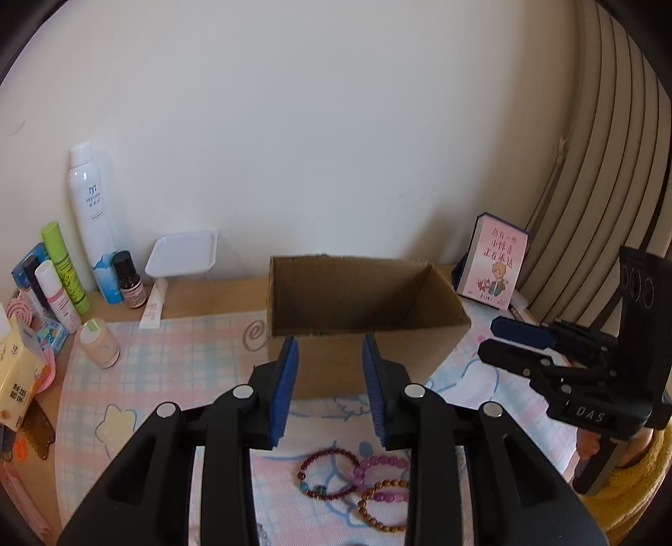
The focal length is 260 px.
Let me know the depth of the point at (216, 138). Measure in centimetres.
about 26.5 centimetres
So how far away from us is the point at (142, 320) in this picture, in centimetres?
about 27.5 centimetres
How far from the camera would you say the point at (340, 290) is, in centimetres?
about 27.8 centimetres
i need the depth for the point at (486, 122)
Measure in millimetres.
about 348 millimetres
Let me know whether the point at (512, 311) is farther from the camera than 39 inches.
no
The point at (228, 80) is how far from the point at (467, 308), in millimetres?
about 501 millimetres
